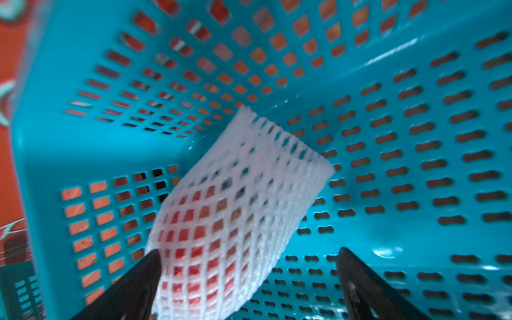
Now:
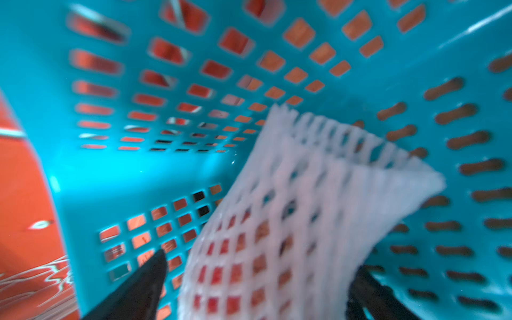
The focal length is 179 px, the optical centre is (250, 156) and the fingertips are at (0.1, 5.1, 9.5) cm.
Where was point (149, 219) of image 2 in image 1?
[110, 185]
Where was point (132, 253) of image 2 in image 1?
[92, 213]
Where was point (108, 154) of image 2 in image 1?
[86, 122]
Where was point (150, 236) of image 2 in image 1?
[110, 200]
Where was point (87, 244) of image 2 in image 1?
[49, 200]
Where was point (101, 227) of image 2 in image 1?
[63, 187]
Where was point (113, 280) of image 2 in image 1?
[72, 233]
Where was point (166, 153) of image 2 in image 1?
[136, 131]
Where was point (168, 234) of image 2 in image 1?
[127, 201]
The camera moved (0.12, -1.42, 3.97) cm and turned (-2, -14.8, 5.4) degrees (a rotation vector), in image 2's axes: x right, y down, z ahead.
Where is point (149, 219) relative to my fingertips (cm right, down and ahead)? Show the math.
In image 1: (110, 185)
Lens distortion: small, but non-square pixels can throw off triangulation
Estimated depth ~ 11.5 cm
Right of the camera ~ -6.5 cm
Down from the camera ~ 3.8 cm
From the fingertips = (right, down, depth) - fingertips = (-6.5, 3.8, 11.5) - (0.1, 5.1, 9.5) = (-6.6, -1.3, 2.0) cm
Would closing now pinch that exact spot? no
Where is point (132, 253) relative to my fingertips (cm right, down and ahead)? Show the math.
In image 1: (92, 213)
Lens distortion: small
Corrected for the turn = (92, 213) rotated by (2, 14.8, -5.4) degrees = (166, 208)
Disparity in y = 208 - 253 = -45 px
Pixels from centre = 208 - 156 = 52 px
Depth = (focal length * move down - pixels from centre * move ahead) / disparity = (179 * (-1.42) - 52 * 3.97) / (-45) = (-254.18 - 206.44) / (-45) = -460.62 / (-45) = 10.2 cm
Right of the camera ~ -6.7 cm
Down from the camera ~ 5.2 cm
From the fingertips = (right, down, depth) - fingertips = (-6.7, 5.2, 10.2) - (0.1, 5.1, 9.5) = (-6.8, 0.1, 0.7) cm
Would closing now pinch that exact spot? no
